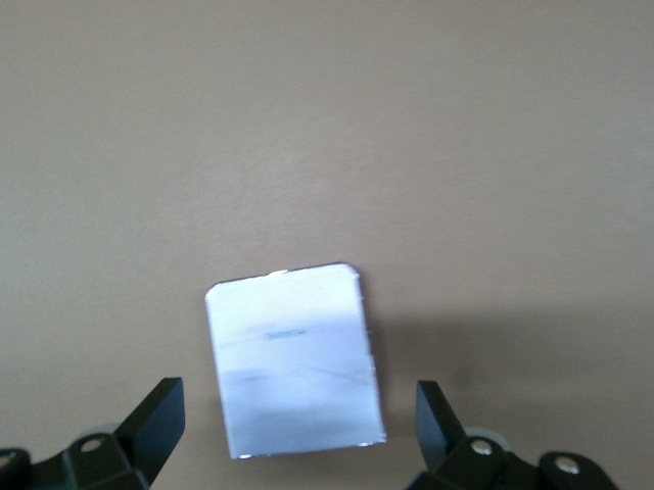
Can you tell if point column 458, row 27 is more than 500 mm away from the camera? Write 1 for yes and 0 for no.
0

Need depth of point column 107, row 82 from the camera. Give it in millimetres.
220 mm.

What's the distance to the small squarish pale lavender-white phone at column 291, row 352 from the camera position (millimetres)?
190 mm.

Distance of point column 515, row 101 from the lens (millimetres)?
199 mm.

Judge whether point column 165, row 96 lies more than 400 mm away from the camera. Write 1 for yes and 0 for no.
0

